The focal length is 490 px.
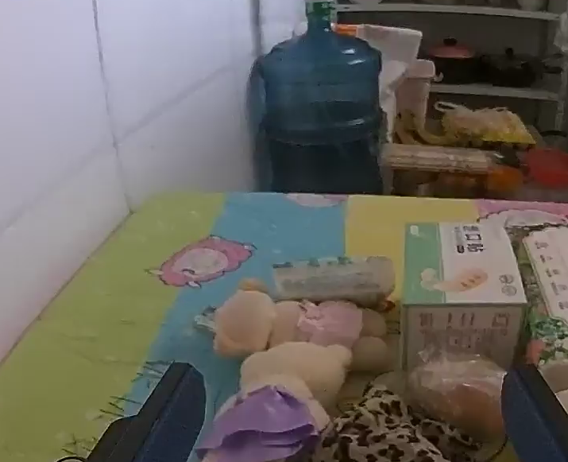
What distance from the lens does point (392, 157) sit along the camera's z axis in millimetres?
1065

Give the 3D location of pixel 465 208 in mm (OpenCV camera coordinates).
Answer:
(176, -22, 458)

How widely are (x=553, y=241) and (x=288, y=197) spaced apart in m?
0.286

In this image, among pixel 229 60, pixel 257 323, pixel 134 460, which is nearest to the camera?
pixel 134 460

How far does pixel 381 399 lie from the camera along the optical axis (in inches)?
8.45

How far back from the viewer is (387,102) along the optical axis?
4.379 feet

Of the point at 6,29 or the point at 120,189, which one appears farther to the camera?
the point at 120,189

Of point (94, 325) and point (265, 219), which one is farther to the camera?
point (265, 219)

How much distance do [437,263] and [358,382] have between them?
83 millimetres

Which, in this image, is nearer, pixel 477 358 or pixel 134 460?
pixel 134 460

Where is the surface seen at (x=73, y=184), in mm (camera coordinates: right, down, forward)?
(-206, -45, 446)

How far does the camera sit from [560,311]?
224 millimetres

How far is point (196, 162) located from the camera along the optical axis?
0.739m

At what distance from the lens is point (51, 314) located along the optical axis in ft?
1.209

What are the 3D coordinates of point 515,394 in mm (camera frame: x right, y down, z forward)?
(51, 37, 96)

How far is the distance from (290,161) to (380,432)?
908 mm

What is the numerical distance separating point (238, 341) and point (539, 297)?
172mm

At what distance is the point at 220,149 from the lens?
2.759 feet

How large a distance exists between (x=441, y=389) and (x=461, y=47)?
2.095 m

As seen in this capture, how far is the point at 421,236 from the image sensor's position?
29.0 cm

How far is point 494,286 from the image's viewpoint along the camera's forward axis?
0.235 metres

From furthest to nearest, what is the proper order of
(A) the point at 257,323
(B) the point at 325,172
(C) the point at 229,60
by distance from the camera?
(B) the point at 325,172, (C) the point at 229,60, (A) the point at 257,323

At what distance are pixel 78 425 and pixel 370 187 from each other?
0.911 meters
